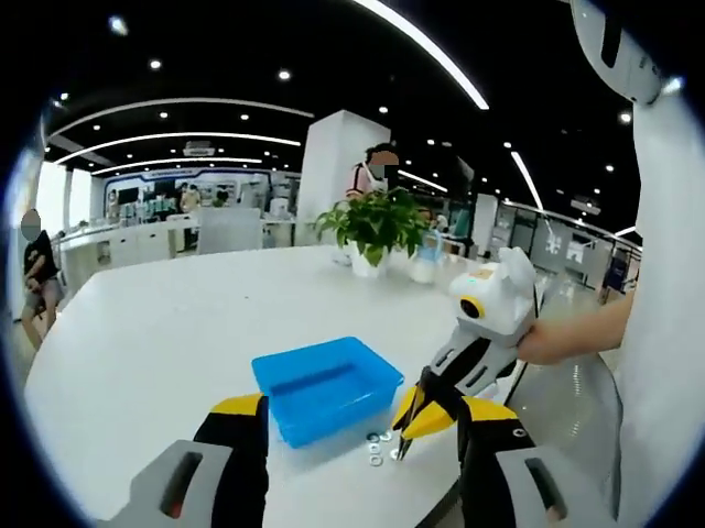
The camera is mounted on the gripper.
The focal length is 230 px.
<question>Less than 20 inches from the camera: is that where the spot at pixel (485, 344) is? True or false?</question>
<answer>True</answer>
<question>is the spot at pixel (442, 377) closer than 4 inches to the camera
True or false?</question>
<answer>False</answer>
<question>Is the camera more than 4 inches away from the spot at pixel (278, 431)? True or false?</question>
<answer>True</answer>
